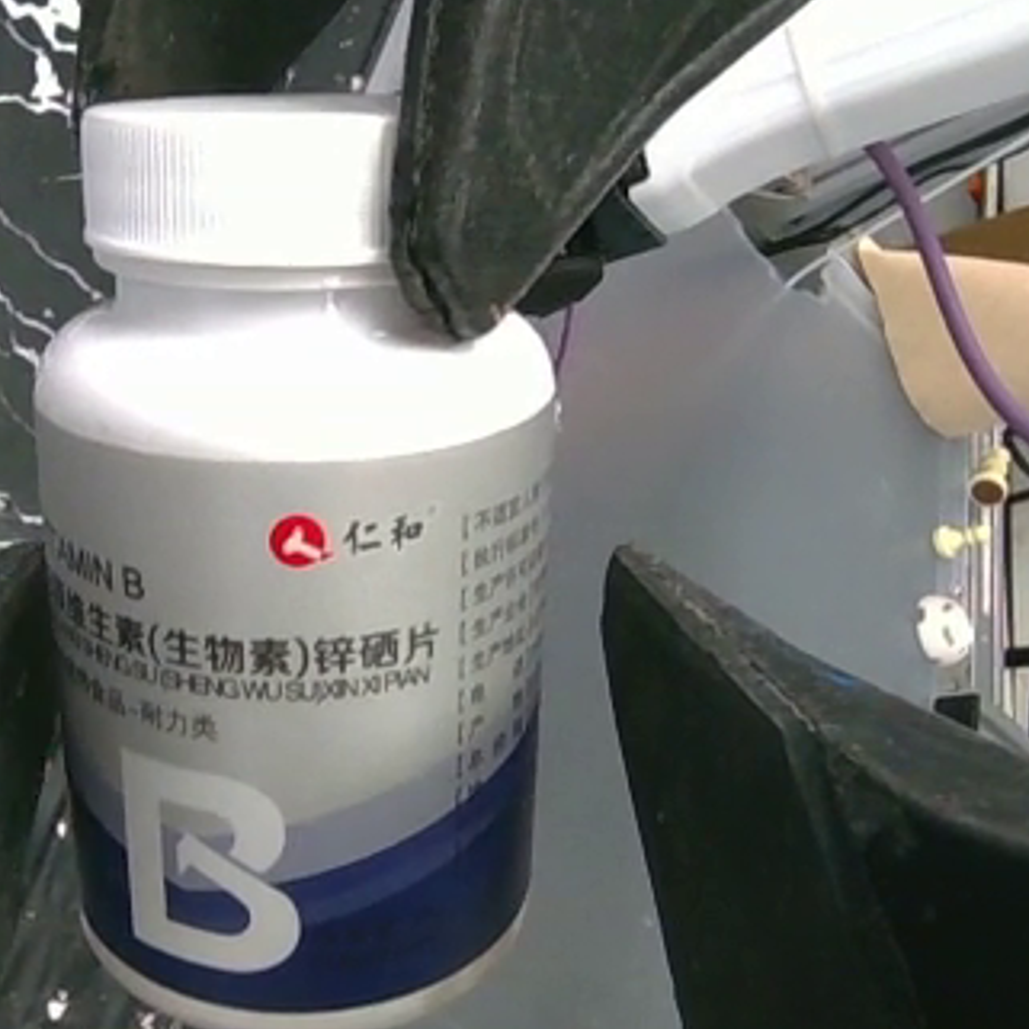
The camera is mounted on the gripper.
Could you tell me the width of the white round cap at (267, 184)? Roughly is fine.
14 mm
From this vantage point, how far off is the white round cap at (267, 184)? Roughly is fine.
102 mm
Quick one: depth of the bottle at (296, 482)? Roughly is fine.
103 mm
